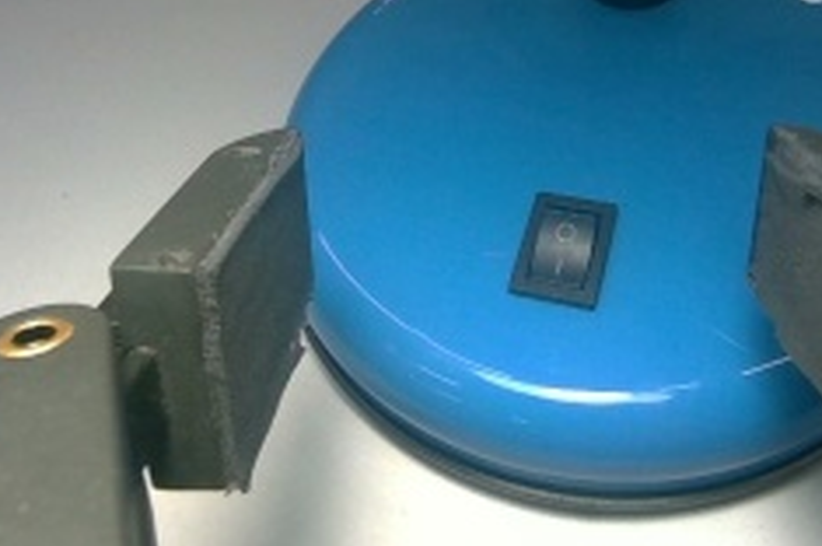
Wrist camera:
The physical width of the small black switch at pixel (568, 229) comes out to 15 mm.
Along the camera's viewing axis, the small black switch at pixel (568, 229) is 137 mm out.
